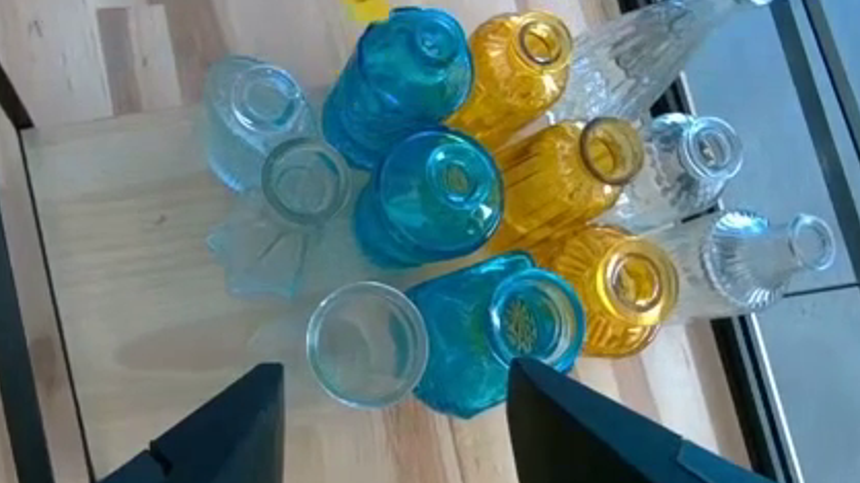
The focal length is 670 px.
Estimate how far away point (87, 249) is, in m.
0.365
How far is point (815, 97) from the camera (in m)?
1.719
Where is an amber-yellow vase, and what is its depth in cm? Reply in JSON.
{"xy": [618, 268], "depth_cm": 33.3}
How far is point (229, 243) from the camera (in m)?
0.385
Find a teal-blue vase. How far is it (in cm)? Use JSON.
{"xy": [498, 307], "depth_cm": 28.1}
